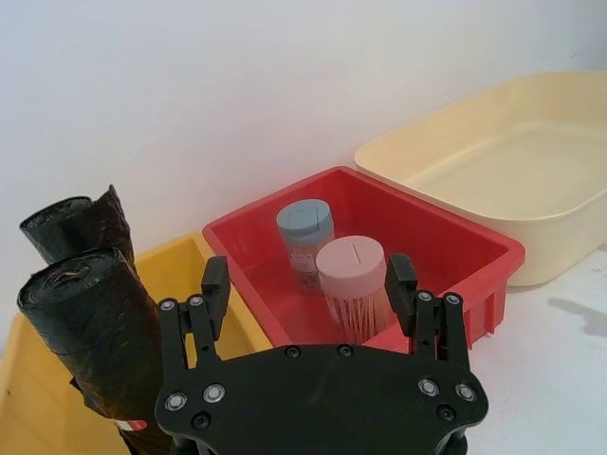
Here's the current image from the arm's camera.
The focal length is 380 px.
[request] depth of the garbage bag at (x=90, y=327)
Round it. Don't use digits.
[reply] seventeen centimetres
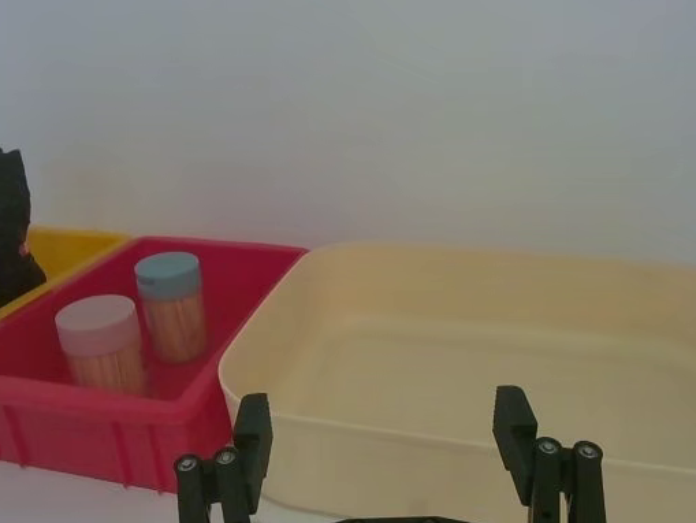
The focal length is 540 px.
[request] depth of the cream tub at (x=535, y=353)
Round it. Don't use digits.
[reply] forty-one centimetres
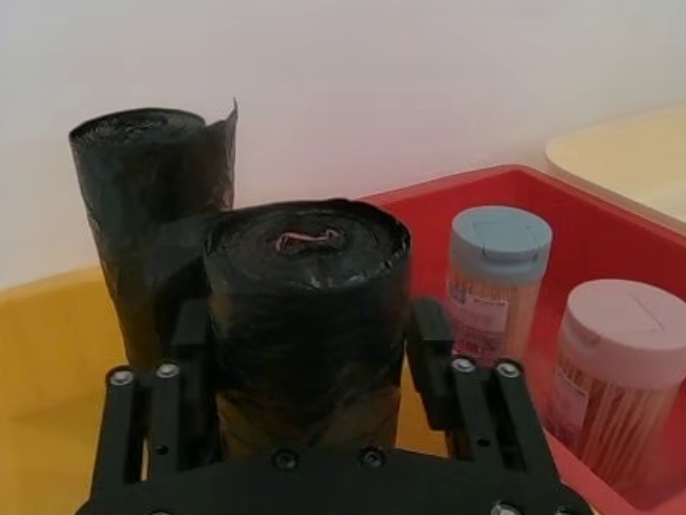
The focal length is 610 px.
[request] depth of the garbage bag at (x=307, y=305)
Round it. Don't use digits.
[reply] fourteen centimetres
